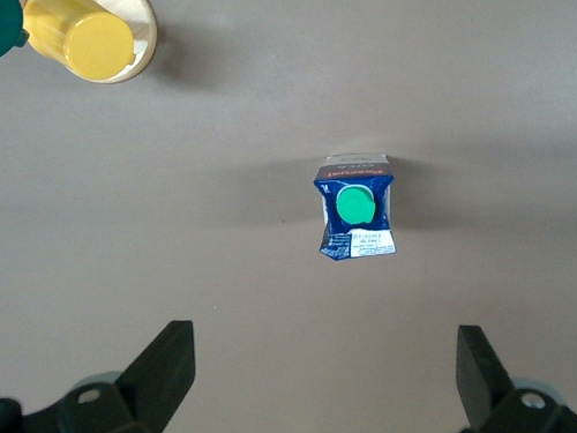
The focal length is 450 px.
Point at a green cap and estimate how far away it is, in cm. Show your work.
Location: (354, 203)
Edges: (351, 185), (359, 223)
Apparent span = sqrt((359 - 351)^2 + (223 - 185)^2) = 39 px
True span ≈ 3.4 cm
Distance = focal length * true span / apparent span = 450 * 3.4 / 39 = 39.2 cm
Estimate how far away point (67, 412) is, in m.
0.098
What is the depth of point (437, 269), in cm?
60.5
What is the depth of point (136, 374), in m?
0.114
